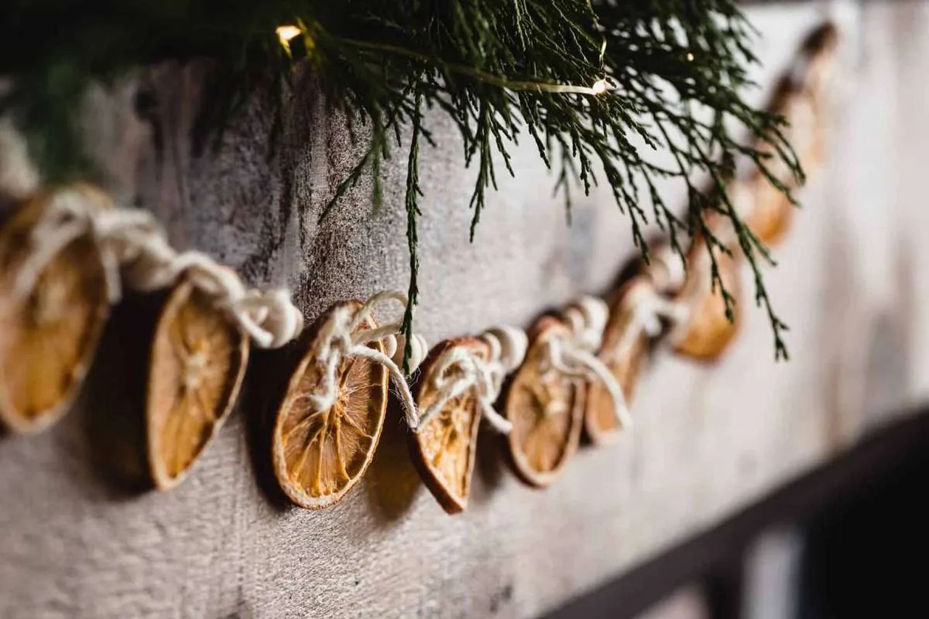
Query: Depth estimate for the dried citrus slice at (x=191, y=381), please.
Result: I'd say 17.0 in.
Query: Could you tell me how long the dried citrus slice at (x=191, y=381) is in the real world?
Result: close to 2.3 in
